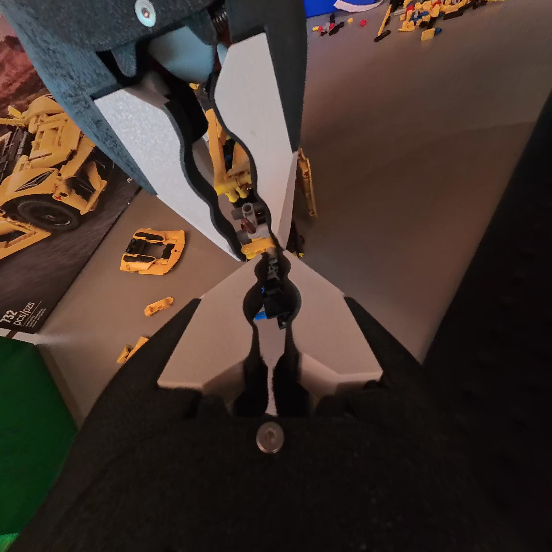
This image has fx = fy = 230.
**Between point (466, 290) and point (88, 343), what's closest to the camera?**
point (466, 290)

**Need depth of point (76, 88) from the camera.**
8.6 centimeters

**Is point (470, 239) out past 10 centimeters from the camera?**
yes

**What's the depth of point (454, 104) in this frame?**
26.6 centimeters

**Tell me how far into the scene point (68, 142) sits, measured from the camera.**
33.7 centimeters

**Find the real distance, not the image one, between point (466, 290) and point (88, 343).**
42.3 centimeters

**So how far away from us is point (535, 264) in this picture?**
16.1 centimeters

